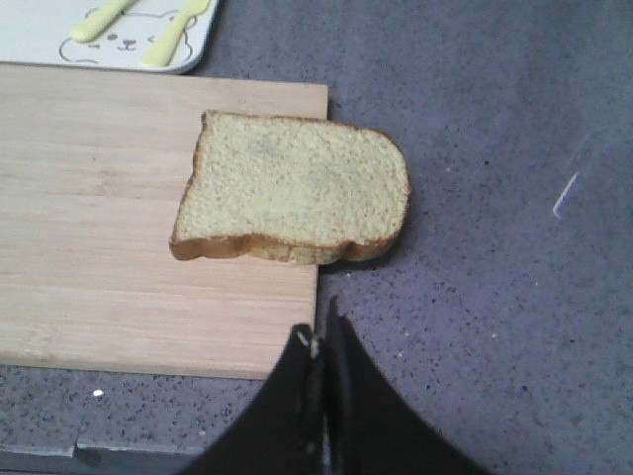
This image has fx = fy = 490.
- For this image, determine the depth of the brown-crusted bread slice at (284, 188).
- About 304 millimetres.
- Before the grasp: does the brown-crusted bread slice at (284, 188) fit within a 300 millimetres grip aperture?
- Yes.
